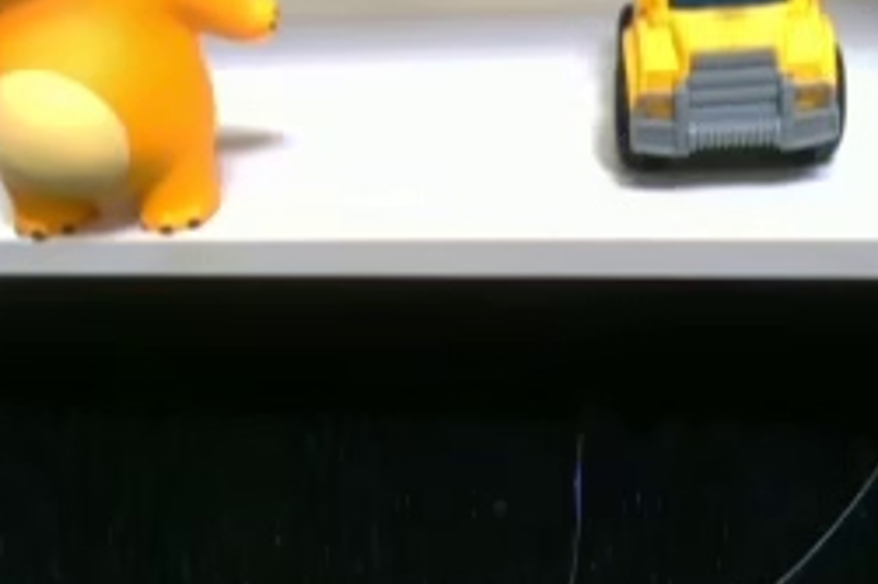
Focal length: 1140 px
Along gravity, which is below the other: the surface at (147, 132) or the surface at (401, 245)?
surface at (401, 245)
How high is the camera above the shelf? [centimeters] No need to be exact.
15
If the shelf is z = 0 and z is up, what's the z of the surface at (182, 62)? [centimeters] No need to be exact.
5
